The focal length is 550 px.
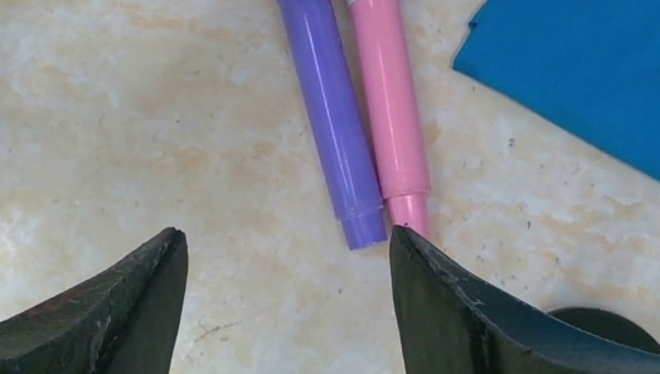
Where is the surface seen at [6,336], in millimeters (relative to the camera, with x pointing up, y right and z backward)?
(-21, -46, -75)

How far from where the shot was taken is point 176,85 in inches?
14.45

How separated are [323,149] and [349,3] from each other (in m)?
0.101

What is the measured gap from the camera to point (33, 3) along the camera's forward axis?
1.215 ft

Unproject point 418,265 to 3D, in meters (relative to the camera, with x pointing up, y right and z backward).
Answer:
(-0.017, 0.019, -0.118)

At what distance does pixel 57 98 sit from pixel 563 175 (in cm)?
34.8

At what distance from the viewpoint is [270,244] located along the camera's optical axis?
1.156 ft

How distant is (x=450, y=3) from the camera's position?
0.392 metres

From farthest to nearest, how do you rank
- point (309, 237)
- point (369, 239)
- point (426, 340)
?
point (309, 237) > point (369, 239) > point (426, 340)

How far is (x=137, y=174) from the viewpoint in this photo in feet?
1.162

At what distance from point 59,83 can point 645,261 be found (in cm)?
41.0

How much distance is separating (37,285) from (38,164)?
7.9 cm

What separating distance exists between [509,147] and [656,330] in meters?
0.147

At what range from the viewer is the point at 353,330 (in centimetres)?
34.7

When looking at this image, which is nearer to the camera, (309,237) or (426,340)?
(426,340)

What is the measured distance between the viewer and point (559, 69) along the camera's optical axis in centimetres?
37.0

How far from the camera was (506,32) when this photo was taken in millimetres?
374

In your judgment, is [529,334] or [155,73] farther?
[155,73]

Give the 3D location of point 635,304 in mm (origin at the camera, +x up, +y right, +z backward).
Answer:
(-75, 196, -362)

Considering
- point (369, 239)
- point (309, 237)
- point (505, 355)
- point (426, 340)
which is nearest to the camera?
point (505, 355)

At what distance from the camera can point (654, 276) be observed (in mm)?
366

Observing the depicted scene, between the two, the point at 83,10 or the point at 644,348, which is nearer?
the point at 644,348

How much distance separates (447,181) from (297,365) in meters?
0.153
